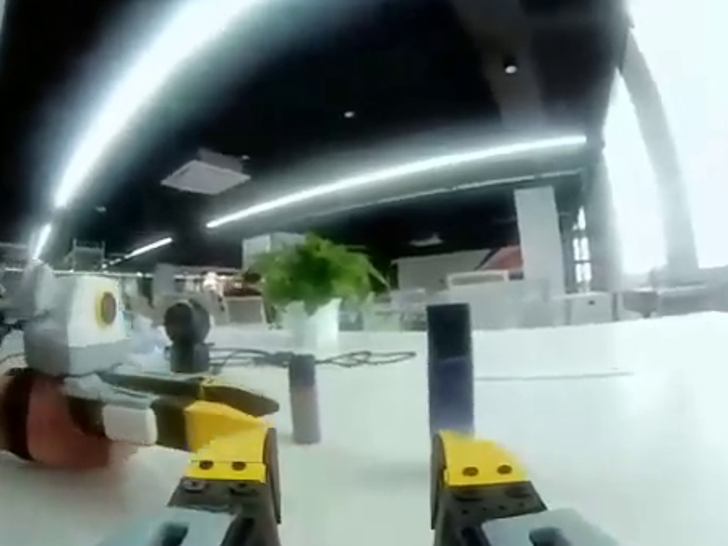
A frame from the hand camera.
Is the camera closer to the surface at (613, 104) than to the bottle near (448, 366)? no
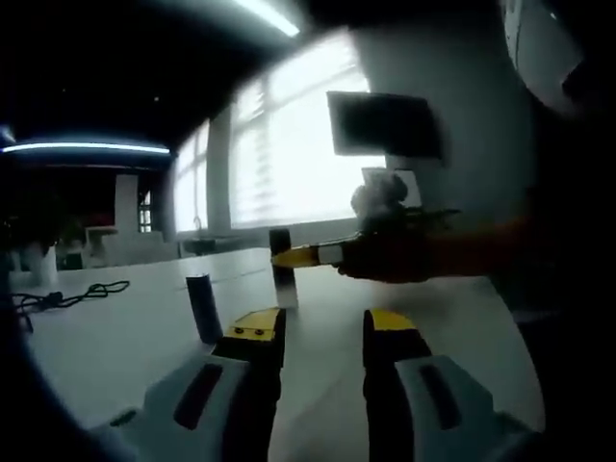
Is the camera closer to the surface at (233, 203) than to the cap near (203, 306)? no
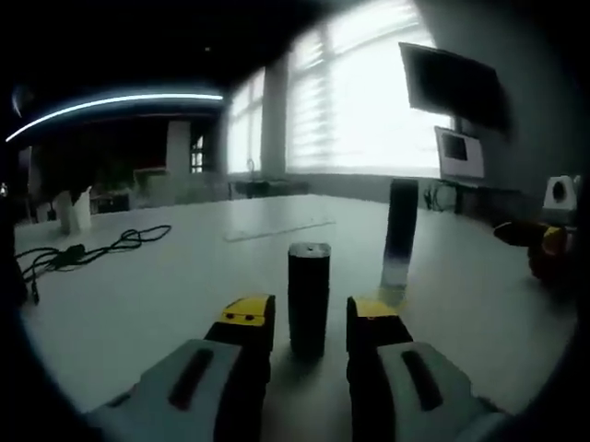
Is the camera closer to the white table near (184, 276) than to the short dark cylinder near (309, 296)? no
